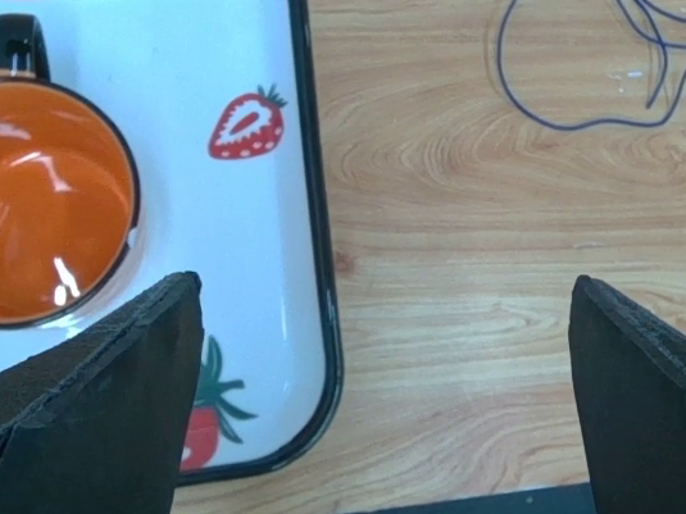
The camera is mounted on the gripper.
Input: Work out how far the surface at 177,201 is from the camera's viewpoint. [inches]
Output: I'd say 15.4 in.
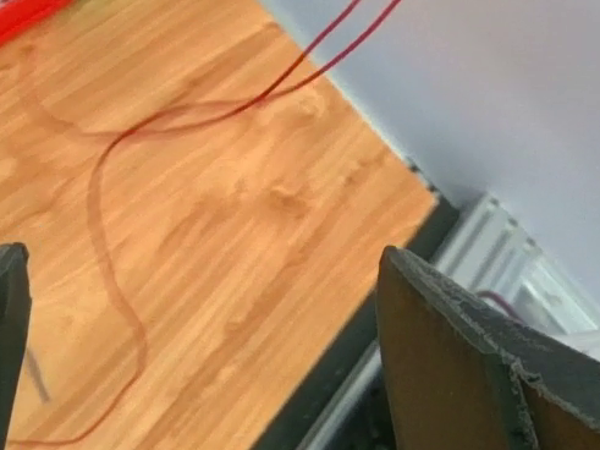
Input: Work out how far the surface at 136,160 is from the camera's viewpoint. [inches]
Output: I'd say 26.6 in.
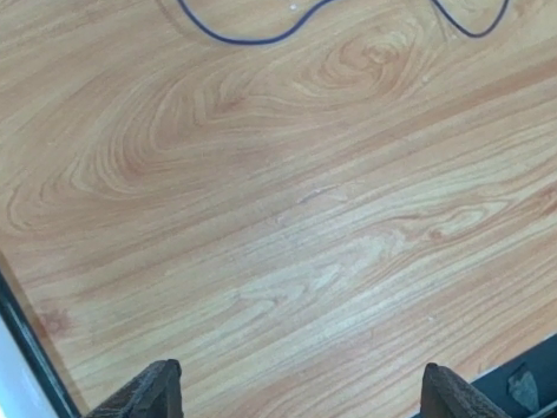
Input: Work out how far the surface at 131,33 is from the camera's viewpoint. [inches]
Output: I'd say 14.0 in.
